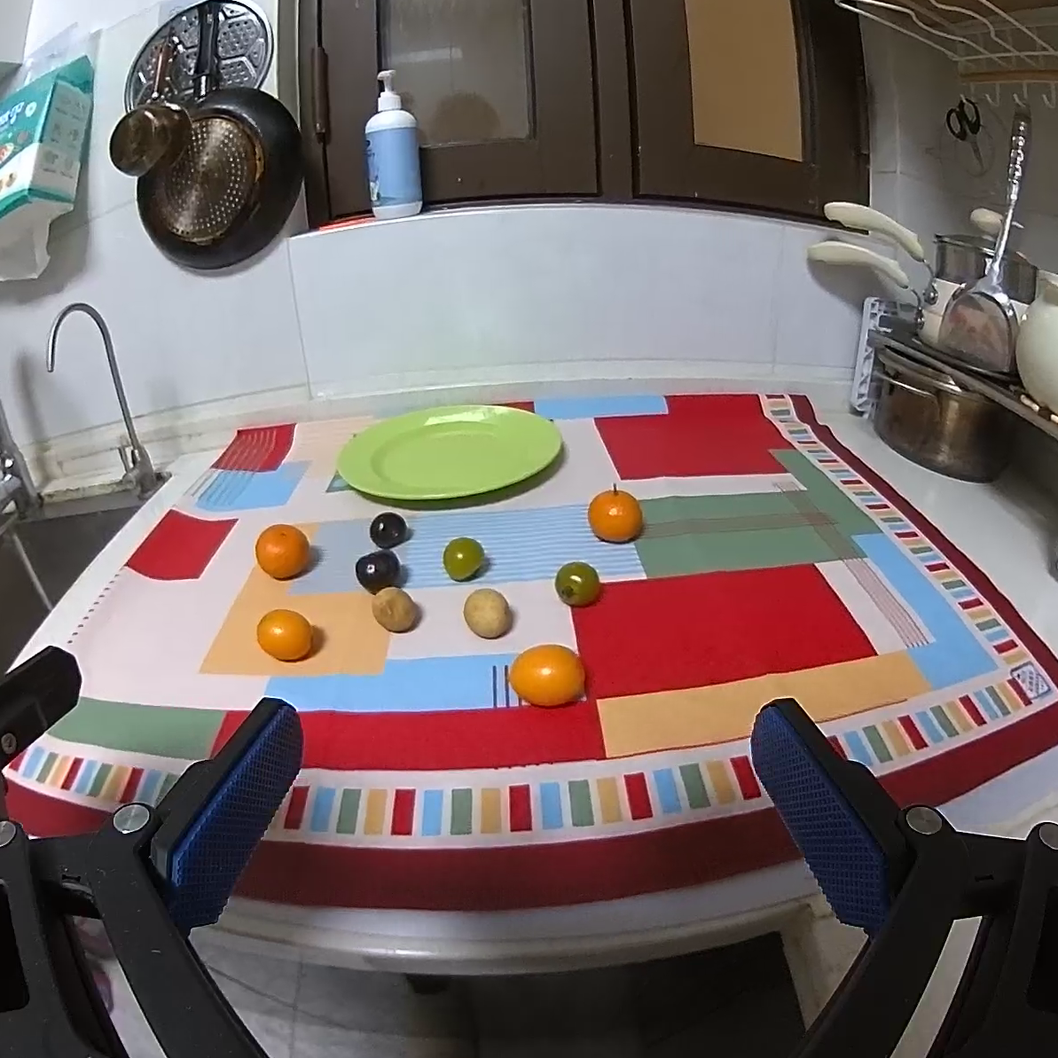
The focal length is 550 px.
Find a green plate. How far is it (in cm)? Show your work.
Position in the image: (453, 451)
Opposite edges: (337, 466), (560, 439)
Size in the image = √((560 − 337)² + (466 − 439)²) = 225 px
Real size ≈ 21.8 cm
Depth = focal length × real size / size in the image = 550 × 21.8 / 225 = 53.3 cm
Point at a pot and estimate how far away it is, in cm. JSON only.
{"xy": [945, 427], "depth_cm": 46.6}
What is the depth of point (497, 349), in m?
0.613
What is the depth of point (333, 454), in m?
0.573
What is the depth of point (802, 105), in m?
0.500
